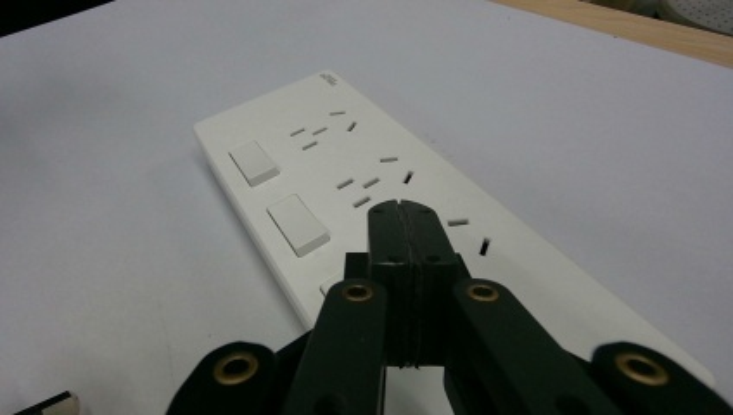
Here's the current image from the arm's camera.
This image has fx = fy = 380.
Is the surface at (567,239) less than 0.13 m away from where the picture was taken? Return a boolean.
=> false
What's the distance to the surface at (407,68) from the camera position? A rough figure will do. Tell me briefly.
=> Estimated at 0.26 m.
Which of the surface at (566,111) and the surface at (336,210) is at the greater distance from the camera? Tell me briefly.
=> Farther: the surface at (566,111)
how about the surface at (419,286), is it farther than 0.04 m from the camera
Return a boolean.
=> true
